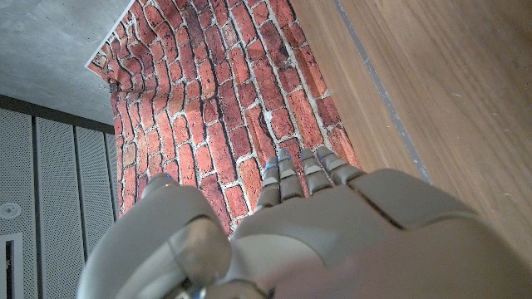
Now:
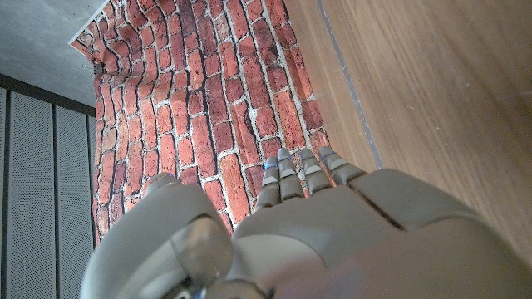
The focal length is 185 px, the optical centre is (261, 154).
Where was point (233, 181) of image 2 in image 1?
[254, 185]
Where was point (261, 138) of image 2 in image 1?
[278, 140]
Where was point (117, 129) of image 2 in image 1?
[136, 143]
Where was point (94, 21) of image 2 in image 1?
[107, 42]
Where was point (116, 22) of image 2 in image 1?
[128, 41]
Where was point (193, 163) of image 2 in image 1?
[212, 170]
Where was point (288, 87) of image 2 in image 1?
[300, 86]
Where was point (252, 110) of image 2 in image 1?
[266, 112]
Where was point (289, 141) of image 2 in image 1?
[307, 140]
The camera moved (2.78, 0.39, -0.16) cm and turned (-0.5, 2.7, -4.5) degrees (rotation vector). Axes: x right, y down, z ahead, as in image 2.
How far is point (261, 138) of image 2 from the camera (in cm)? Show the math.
In image 1: (278, 140)
Lens distortion: small
With the camera's turn undone = (278, 140) rotated by (0.5, -2.7, 4.5) degrees = (270, 139)
Parallax in x = 270 − 261 = 9 px, too small to triangulate
Depth ≈ 55.7 cm
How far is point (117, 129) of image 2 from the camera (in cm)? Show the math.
In image 1: (136, 143)
Lens distortion: small
With the camera's turn undone = (136, 143) rotated by (0.5, -2.7, 4.5) degrees = (124, 131)
Parallax in x = 124 − 117 = 7 px, too small to triangulate
Depth ≈ 72.9 cm
